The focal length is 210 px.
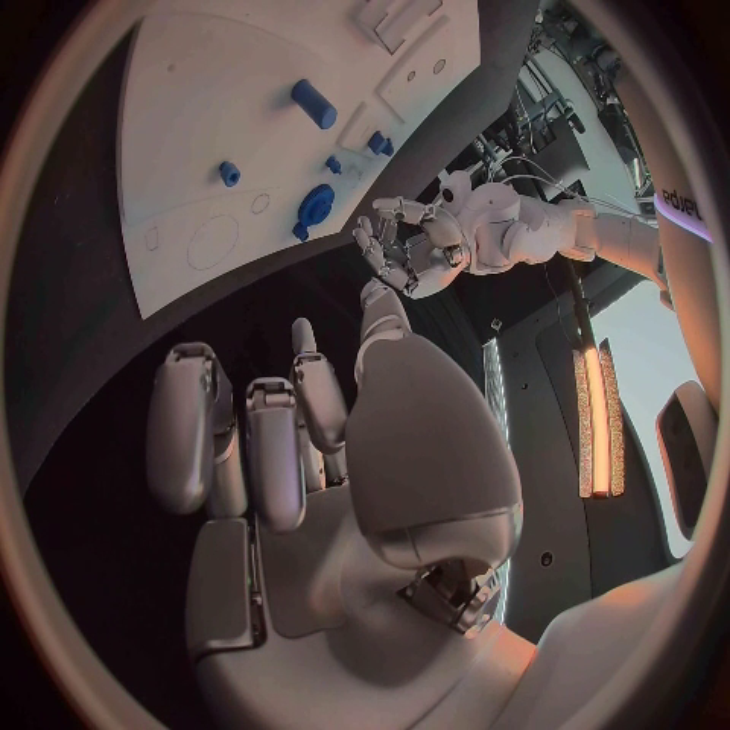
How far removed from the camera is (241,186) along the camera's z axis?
14.8cm

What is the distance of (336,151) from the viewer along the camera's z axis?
203mm

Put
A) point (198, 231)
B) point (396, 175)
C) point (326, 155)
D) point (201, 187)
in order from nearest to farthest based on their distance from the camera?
1. point (201, 187)
2. point (198, 231)
3. point (326, 155)
4. point (396, 175)

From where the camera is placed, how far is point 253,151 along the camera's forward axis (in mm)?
127

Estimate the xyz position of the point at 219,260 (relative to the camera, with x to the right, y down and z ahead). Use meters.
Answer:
(-0.171, -0.102, 0.205)

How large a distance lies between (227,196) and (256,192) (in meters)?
0.04

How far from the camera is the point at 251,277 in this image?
300mm

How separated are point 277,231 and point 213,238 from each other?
105mm

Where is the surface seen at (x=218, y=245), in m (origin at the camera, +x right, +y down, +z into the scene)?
(-0.159, -0.107, 0.185)

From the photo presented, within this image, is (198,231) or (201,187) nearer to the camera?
(201,187)

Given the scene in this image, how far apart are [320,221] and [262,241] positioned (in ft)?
0.30

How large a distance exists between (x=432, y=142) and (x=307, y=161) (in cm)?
36.1

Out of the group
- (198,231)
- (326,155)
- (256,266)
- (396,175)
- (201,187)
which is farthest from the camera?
(396,175)

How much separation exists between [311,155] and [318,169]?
30 mm

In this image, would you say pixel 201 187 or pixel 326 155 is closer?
pixel 201 187

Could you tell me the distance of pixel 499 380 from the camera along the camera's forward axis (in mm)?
2578

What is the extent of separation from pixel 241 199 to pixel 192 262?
0.249 feet

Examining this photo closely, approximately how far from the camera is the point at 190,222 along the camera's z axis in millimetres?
132

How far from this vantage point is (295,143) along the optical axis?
0.15 metres

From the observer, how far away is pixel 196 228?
143 millimetres

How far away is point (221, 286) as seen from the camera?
250mm

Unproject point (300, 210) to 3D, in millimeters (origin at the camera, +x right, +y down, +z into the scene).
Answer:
(-82, -173, 251)
